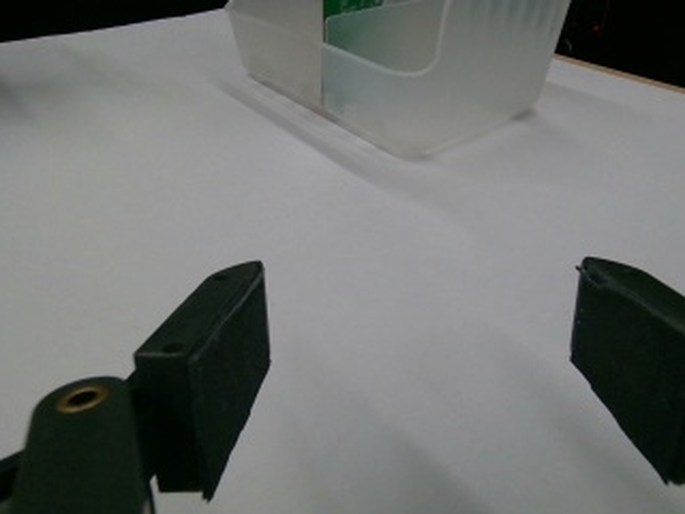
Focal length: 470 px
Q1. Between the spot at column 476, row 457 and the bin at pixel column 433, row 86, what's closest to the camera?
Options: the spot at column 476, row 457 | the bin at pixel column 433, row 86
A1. the spot at column 476, row 457

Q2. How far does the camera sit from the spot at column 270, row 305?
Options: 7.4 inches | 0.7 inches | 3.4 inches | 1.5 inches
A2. 7.4 inches

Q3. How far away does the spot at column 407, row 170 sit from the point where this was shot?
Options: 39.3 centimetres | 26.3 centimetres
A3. 26.3 centimetres

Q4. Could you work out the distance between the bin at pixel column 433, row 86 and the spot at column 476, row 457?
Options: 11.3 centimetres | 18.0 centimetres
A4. 18.0 centimetres

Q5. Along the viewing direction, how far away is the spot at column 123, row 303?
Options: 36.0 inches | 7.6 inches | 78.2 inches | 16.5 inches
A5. 7.6 inches

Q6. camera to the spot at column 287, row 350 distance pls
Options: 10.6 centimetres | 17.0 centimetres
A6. 17.0 centimetres

